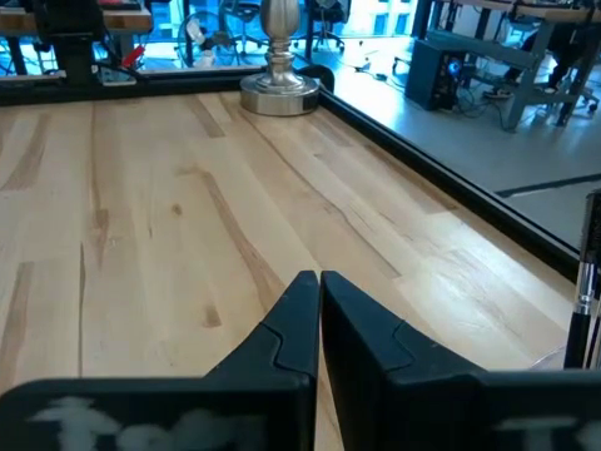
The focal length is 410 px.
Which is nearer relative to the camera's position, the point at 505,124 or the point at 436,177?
the point at 436,177

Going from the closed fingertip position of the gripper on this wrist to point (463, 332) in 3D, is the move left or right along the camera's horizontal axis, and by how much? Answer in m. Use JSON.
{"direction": "right", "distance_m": 0.102}

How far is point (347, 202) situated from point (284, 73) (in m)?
0.310

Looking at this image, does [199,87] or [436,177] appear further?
[199,87]

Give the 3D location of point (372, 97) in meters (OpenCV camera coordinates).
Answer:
(0.631, -1.129, 3.592)

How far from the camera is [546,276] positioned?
331 mm

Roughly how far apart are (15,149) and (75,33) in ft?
0.736

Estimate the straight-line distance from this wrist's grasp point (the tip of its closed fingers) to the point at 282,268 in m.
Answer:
0.211

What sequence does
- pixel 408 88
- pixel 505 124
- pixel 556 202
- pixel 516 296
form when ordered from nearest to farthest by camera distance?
pixel 516 296 → pixel 556 202 → pixel 505 124 → pixel 408 88

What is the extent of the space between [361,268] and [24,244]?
0.272 metres

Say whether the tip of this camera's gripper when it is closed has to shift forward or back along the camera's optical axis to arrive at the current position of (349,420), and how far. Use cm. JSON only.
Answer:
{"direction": "back", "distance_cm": 2.9}

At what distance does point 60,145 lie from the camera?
1.582 ft

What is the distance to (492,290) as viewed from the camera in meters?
0.314

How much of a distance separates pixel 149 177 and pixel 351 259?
23.7 centimetres

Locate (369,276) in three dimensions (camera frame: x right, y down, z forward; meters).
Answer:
(0.054, 0.039, 0.319)

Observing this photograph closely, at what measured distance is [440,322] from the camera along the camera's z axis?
282mm

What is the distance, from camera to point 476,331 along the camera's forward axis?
0.908 ft

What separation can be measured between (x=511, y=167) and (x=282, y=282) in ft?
8.622

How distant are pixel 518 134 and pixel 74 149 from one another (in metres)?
3.226

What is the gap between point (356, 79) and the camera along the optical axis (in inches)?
158.94

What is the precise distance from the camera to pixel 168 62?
11.100 feet

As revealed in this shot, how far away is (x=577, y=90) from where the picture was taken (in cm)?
313.7

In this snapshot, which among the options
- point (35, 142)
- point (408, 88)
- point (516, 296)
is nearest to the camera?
point (516, 296)

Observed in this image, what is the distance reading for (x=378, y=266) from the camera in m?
0.330

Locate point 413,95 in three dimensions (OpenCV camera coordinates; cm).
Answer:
(96.9, -111.2, 350.8)

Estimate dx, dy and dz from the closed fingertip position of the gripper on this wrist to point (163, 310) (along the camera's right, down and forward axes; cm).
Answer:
(-10.0, 4.0, 16.4)

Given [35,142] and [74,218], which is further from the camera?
[35,142]
